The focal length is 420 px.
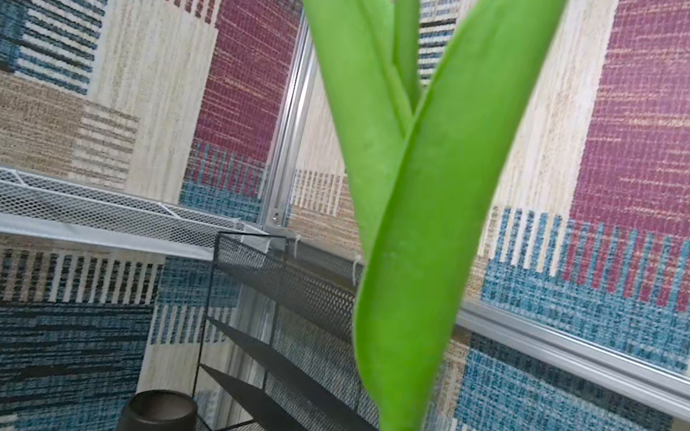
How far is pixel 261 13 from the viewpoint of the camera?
737 millimetres

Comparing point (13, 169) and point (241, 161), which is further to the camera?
point (241, 161)

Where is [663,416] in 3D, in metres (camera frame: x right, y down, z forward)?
(0.293, 0.173, 0.345)

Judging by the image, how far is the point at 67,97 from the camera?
1.936ft

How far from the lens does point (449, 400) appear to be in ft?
1.655

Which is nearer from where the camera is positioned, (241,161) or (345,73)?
(345,73)

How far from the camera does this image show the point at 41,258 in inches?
23.46

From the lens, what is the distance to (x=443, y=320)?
3.15 inches

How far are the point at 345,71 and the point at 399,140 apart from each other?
0.017m

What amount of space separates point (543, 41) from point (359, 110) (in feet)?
0.116

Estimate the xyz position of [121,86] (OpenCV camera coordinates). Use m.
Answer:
(-0.293, -0.159, 0.626)

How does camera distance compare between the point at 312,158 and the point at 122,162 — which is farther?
the point at 312,158

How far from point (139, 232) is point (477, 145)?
62.0 cm

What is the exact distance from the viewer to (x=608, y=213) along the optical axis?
0.401 meters

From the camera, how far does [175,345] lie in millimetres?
727

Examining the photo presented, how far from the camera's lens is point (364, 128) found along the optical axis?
8.6 cm

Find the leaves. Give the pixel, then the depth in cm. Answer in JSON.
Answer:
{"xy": [413, 270], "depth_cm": 7.9}

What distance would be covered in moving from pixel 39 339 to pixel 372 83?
68.2cm
